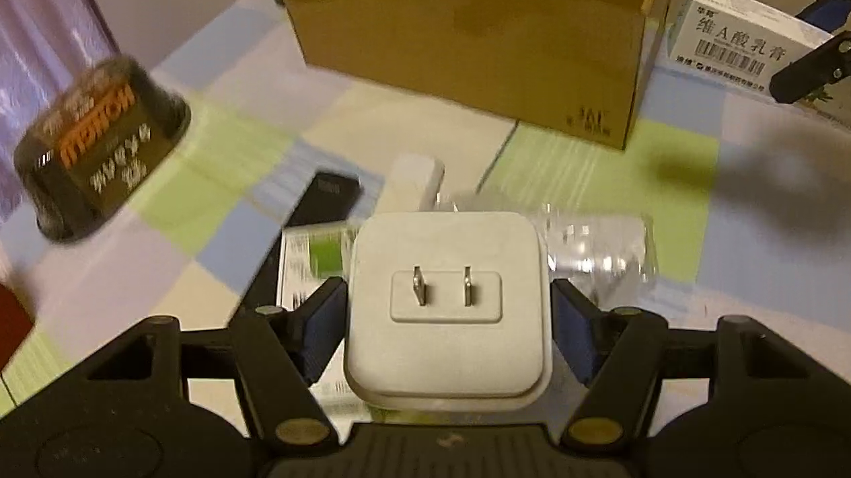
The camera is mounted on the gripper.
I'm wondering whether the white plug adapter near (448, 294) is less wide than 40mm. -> No.
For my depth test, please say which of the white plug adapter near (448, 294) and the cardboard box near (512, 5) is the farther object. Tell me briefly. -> That's the cardboard box.
